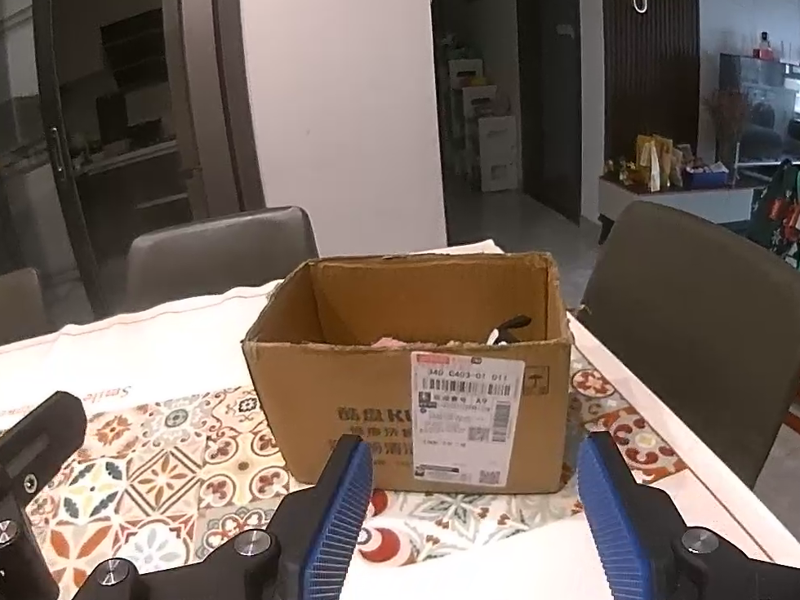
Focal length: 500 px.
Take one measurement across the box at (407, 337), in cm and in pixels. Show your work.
Physical size: about 20.3 cm
Opposite edges: (407, 256), (407, 489)
Apparent size = 489 - 256 = 233 px
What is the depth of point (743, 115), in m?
2.462
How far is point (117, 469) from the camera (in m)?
0.409
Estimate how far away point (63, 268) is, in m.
1.575
